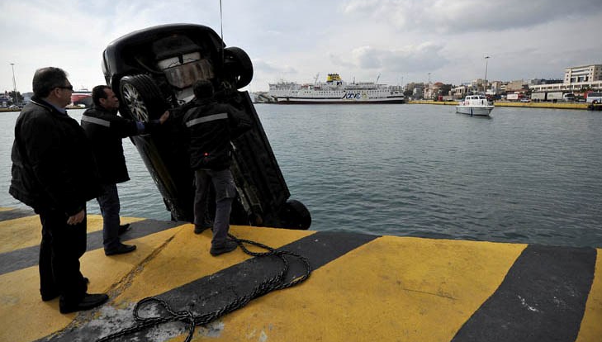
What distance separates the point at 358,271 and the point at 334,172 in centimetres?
1067

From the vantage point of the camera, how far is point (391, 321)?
1947 mm

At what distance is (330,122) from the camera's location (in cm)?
3805

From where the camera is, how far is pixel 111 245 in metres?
2.88

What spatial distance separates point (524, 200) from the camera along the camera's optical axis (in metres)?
9.47

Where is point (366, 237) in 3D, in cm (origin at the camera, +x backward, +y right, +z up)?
(-309, 64, -65)

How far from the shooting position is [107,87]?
2.81 m

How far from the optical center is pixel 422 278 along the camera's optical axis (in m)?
2.38

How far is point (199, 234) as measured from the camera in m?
3.30

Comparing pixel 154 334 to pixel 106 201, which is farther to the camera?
pixel 106 201

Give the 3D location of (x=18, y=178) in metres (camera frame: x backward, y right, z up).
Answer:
(-2.02, -1.90, -0.05)

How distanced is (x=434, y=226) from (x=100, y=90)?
7303mm

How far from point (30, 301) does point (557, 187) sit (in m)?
13.7

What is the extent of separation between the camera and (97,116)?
8.79 ft

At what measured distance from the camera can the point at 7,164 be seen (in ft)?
49.7

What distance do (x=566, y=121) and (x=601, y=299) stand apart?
1777 inches

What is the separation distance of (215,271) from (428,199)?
329 inches

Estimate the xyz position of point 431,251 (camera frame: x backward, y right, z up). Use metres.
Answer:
(-2.77, 1.14, -0.70)

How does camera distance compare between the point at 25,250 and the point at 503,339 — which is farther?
the point at 25,250

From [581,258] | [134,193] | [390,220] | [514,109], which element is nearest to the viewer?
[581,258]

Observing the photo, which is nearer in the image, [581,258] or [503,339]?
[503,339]

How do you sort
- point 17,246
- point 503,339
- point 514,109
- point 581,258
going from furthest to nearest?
point 514,109 > point 17,246 > point 581,258 > point 503,339

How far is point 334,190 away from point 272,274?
8.19 m
